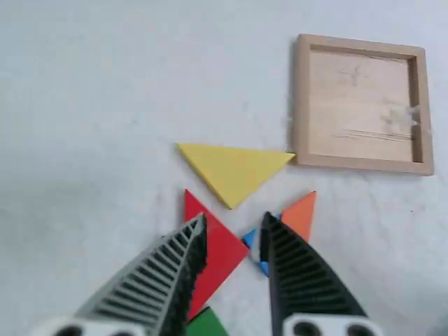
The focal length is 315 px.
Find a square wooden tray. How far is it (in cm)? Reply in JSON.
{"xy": [302, 99], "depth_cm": 27.2}
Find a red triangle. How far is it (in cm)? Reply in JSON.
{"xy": [216, 255], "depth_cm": 23.1}
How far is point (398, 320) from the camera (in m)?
0.242
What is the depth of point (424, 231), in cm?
25.9
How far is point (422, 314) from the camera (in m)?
0.245
